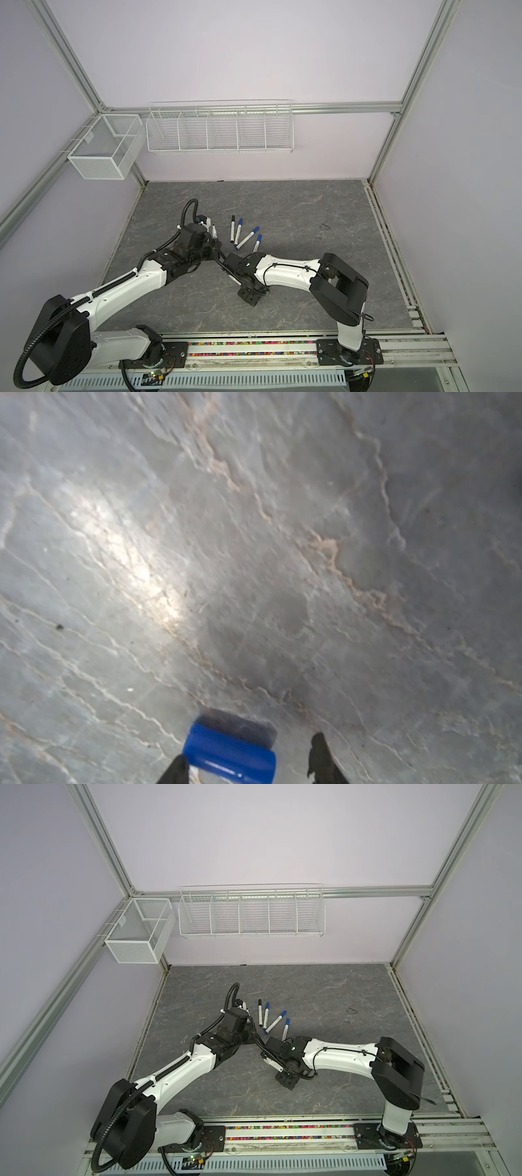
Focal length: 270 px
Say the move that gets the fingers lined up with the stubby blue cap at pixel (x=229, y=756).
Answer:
0.3 inches left, 0.0 inches up
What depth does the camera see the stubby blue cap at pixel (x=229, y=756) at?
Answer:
~3.8 inches
